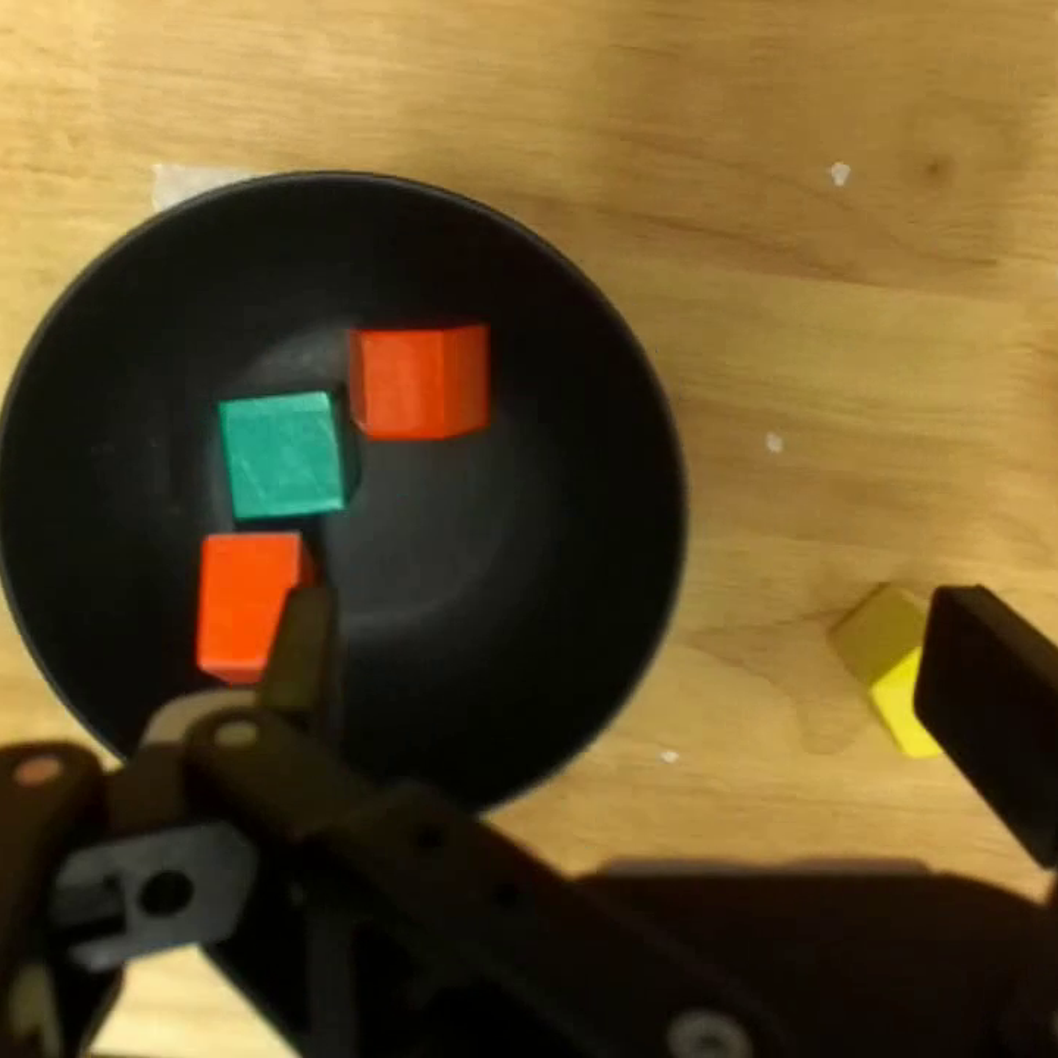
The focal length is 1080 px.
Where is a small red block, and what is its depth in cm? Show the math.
Pixel: (420, 369)
Edge pixels: (349, 387), (489, 380)
Span in the image = √((489 - 349)² + (387 - 380)²) = 140 px
True span ≈ 3.7 cm
Depth = focal length × true span / span in the image = 1080 × 3.7 / 140 = 28.5 cm
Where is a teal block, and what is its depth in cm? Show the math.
Pixel: (284, 431)
Edge pixels: (225, 462), (350, 448)
Span in the image = √((350 - 225)² + (462 - 448)²) = 126 px
True span ≈ 3.4 cm
Depth = focal length × true span / span in the image = 1080 × 3.4 / 126 = 29.1 cm
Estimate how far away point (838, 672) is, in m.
0.34
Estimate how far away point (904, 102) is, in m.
0.29
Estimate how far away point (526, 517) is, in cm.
32.2
